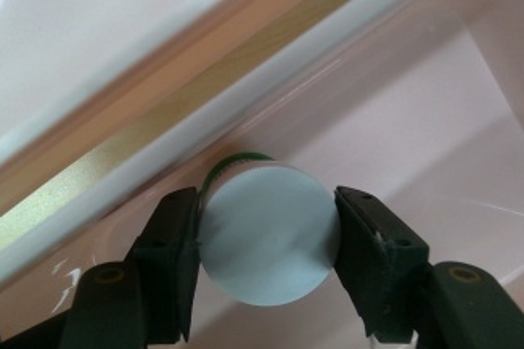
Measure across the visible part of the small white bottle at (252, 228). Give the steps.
True size ≈ 3.7 cm
Opposite edges: (200, 225), (338, 234)
Size in pixels = sqrt((338 - 200)^2 + (234 - 225)^2) = 138 px
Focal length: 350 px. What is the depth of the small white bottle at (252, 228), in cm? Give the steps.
Depth = focal length * true size / size in pixels = 350 * 3.7 / 138 = 9.4 cm
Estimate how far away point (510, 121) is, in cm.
16.8
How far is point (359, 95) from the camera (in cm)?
16.2
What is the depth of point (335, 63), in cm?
15.8
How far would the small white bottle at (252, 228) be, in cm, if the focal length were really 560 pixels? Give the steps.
Depth = focal length * true size / size in pixels = 560 * 3.7 / 138 = 15.0 cm
